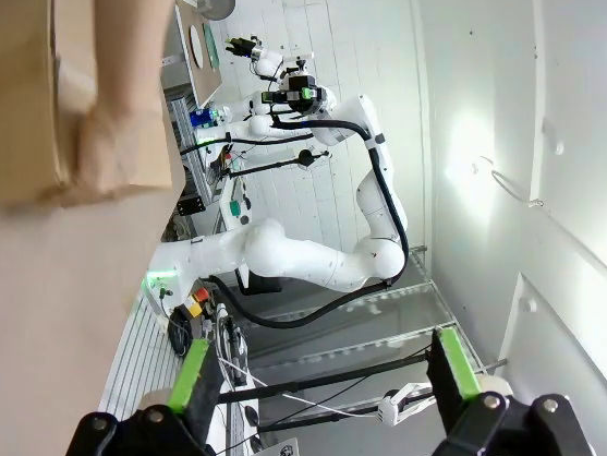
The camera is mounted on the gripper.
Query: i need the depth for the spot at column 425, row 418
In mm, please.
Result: 2963 millimeters or so.
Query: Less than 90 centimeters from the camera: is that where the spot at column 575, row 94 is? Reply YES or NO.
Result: NO
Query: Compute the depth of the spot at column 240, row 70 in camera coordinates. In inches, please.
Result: 116.3 inches or so.
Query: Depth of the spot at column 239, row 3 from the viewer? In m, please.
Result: 2.777 meters from the camera.
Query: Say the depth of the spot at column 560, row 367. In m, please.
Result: The camera is 2.296 meters from the spot at column 560, row 367.
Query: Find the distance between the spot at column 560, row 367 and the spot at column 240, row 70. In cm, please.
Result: approx 332.7 centimeters
